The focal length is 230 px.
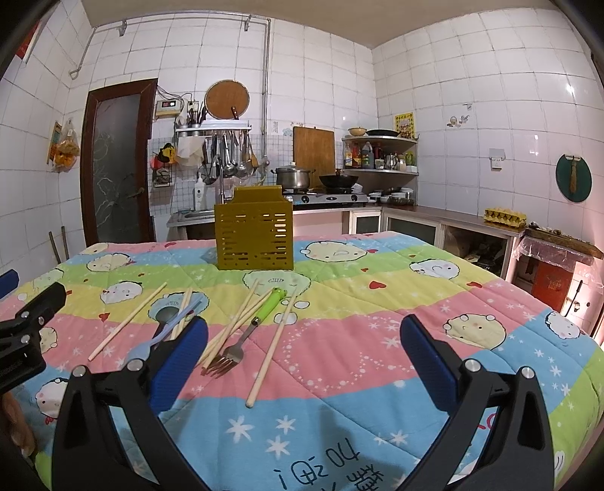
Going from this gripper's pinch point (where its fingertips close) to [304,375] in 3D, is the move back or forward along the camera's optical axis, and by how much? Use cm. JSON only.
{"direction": "forward", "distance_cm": 5.5}

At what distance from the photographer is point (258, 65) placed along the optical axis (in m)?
1.547

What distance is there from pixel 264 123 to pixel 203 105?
528mm

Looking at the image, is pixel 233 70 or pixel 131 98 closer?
pixel 131 98

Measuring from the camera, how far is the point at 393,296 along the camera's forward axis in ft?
1.027

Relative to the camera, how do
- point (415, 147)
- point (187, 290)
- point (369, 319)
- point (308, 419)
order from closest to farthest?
point (308, 419) → point (369, 319) → point (187, 290) → point (415, 147)

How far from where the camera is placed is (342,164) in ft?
7.085

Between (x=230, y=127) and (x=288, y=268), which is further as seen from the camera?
(x=230, y=127)

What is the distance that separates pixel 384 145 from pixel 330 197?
3.251 feet

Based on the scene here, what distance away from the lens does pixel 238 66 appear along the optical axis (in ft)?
4.834

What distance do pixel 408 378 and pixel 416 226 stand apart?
4.963 feet

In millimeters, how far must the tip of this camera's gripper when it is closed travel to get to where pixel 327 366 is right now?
100

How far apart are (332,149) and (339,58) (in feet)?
3.680

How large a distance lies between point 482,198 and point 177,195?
94.54 inches

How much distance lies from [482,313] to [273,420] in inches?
10.94

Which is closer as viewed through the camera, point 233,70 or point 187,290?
point 187,290

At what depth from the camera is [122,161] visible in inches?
50.70

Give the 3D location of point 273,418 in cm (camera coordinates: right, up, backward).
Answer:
(-2.1, -12.5, -13.7)

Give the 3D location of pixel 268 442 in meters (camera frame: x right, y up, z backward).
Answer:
(-0.023, -0.131, -0.114)

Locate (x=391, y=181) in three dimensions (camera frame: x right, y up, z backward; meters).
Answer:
(0.940, 0.704, -2.270)

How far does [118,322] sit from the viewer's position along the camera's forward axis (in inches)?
9.09

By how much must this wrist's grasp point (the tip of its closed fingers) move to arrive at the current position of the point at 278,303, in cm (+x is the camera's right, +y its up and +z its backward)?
(-3.5, -4.0, -18.6)

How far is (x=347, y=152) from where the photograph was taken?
6.988ft

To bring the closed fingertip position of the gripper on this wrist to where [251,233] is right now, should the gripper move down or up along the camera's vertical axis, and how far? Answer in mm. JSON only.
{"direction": "up", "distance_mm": 64}

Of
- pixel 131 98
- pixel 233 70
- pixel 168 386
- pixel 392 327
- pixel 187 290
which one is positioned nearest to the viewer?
pixel 168 386

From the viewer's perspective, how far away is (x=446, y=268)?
1.224ft

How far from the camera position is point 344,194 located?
1677mm
